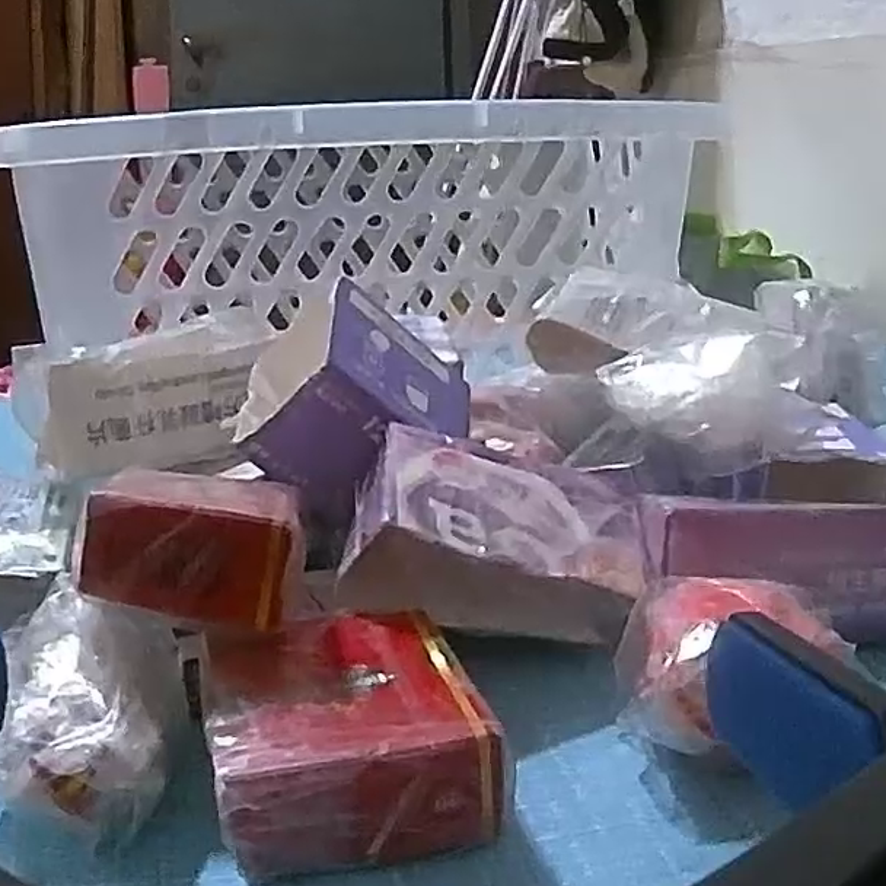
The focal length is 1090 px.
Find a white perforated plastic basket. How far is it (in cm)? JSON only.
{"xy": [357, 225], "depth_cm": 38.2}
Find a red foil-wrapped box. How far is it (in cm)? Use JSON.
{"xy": [350, 742], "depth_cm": 18.1}
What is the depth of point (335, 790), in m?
0.176
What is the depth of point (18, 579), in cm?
24.0
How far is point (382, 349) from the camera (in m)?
0.274
